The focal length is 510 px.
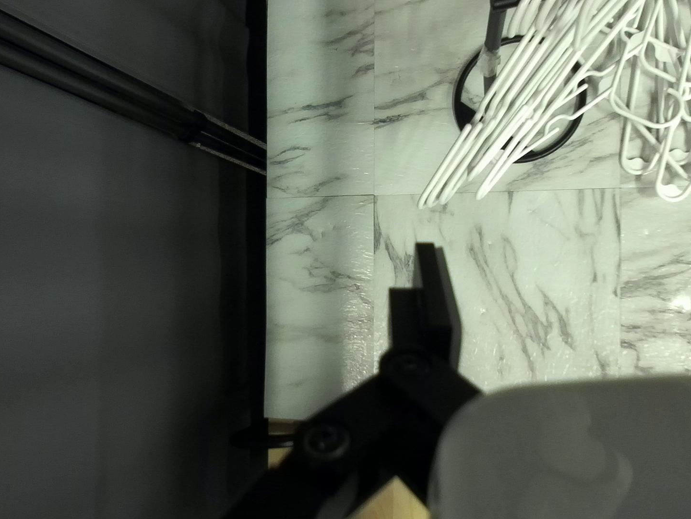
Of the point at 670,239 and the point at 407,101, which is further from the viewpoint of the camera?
the point at 407,101

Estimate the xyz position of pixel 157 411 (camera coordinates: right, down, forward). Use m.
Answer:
(-0.240, 0.194, 0.683)

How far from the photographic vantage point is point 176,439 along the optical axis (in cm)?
71.4

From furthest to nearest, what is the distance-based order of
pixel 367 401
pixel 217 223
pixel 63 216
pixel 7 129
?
pixel 217 223, pixel 63 216, pixel 7 129, pixel 367 401

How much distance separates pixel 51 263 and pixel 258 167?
1.463ft

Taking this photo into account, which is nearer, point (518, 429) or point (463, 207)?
point (518, 429)

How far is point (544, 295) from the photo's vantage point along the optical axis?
64.8 centimetres

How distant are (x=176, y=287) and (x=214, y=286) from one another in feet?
0.313

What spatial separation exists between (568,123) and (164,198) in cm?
53.3

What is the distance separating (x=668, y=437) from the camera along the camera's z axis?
7.1 cm

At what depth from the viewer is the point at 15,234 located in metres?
0.511

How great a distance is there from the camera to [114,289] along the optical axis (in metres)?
0.628

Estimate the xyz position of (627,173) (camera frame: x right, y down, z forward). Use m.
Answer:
(0.341, -0.104, 0.623)

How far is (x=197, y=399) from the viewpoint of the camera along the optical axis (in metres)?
0.768

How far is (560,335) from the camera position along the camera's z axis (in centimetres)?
64.0

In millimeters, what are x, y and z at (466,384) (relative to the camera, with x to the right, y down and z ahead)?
(23, 24, 100)

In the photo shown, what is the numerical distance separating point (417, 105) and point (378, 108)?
2.08 inches

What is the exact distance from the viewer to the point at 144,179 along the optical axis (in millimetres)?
689

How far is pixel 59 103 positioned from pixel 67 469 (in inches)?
14.77

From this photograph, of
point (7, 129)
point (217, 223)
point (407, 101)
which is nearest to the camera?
point (7, 129)

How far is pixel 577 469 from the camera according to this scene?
0.068m

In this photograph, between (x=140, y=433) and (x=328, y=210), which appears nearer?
(x=140, y=433)

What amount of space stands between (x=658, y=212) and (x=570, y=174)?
0.110m
